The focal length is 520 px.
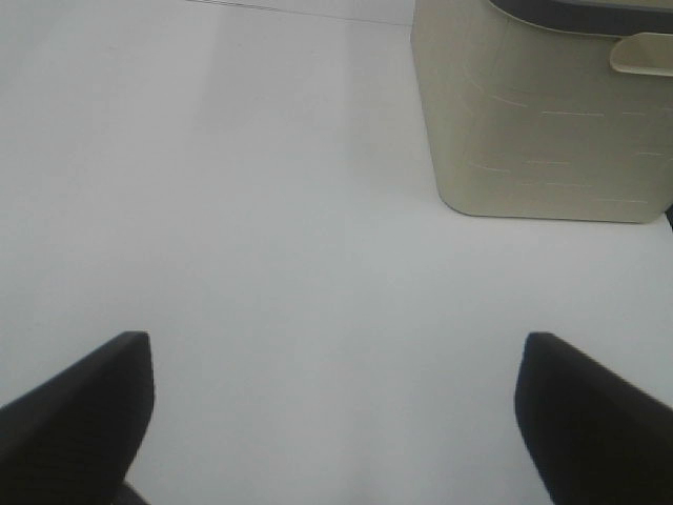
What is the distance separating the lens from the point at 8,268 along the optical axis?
0.406 m

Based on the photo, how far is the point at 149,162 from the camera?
0.488m

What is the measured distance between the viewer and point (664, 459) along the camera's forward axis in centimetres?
7.3

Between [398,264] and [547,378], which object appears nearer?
[547,378]

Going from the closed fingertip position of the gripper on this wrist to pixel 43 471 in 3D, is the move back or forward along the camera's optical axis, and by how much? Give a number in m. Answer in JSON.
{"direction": "back", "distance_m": 0.043}

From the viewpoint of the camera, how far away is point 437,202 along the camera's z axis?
47.9cm

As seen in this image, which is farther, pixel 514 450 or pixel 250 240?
pixel 250 240

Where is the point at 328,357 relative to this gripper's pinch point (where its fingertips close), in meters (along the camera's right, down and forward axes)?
(-0.006, 0.056, 0.255)

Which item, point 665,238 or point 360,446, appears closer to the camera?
point 360,446

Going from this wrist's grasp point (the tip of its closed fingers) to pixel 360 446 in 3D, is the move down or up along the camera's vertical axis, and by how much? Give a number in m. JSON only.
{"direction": "down", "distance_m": 0.104}

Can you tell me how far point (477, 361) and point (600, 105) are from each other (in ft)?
0.651

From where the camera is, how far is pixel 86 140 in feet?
1.643

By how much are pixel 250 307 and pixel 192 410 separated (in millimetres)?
84

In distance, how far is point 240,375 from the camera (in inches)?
14.29

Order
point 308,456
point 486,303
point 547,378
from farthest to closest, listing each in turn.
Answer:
point 486,303
point 308,456
point 547,378

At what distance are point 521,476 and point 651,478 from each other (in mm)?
291

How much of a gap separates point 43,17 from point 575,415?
0.720 meters

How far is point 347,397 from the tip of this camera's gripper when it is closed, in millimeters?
251

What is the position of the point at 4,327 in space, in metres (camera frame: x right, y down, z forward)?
(-0.234, 0.066, 0.375)

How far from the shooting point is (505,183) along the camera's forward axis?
0.435m

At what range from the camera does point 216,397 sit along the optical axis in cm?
35.2

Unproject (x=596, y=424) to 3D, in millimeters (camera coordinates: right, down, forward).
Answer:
(44, 32, 90)

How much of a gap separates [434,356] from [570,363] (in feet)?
0.947

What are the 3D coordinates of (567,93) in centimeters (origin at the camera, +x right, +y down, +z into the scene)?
(15.7, -9.6, 36.0)

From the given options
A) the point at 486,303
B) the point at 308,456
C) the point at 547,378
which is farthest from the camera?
the point at 486,303

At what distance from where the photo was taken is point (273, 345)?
379 mm

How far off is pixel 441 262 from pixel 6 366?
1.066ft
